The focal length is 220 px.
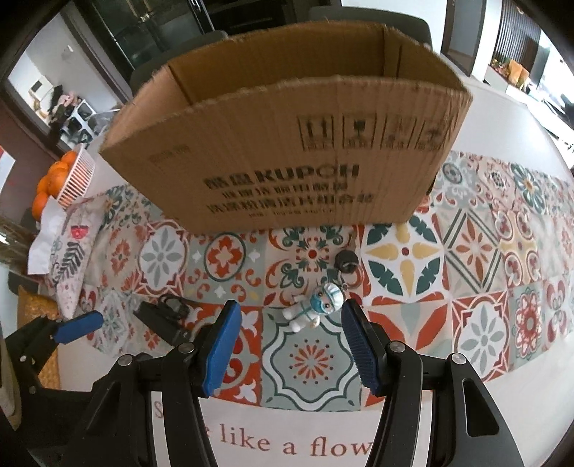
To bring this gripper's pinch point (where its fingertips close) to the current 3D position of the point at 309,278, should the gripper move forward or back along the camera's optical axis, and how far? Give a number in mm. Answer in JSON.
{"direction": "forward", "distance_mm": 73}

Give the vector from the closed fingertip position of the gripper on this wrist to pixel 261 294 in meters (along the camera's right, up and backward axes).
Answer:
(-0.028, -0.008, -0.076)

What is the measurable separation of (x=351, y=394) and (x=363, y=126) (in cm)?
20.1

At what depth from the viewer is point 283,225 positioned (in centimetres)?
21.0

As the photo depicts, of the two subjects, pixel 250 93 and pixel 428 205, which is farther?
pixel 428 205

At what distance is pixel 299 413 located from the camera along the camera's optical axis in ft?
0.527

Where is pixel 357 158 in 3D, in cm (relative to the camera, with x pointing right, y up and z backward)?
(3.8, 5.0, -11.5)

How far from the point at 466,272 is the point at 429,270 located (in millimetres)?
47

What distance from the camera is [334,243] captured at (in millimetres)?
209

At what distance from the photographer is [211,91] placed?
0.631 ft

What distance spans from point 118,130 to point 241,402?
259 mm

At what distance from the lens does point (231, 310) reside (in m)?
0.104

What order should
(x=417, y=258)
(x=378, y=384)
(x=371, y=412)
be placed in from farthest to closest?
(x=417, y=258), (x=371, y=412), (x=378, y=384)

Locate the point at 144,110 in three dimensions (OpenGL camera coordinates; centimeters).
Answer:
(-12.9, 12.2, -13.6)

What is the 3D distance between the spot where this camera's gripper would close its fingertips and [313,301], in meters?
0.044

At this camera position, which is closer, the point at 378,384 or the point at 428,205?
the point at 378,384

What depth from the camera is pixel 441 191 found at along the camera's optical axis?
0.679 feet

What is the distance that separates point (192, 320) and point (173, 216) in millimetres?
108

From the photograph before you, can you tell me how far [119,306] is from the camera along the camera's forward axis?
23.0 cm

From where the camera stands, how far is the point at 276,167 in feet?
0.411

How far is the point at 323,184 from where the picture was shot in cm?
14.1

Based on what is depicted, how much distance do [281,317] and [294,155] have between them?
13.9 cm

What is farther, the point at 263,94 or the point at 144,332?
the point at 144,332

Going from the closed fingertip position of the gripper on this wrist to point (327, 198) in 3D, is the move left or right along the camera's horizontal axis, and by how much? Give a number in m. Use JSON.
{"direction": "right", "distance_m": 0.026}

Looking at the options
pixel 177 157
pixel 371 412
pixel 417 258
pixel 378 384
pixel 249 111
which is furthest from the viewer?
pixel 417 258

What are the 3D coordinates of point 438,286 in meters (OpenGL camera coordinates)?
(0.143, -0.038, -0.176)

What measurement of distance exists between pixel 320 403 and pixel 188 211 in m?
0.208
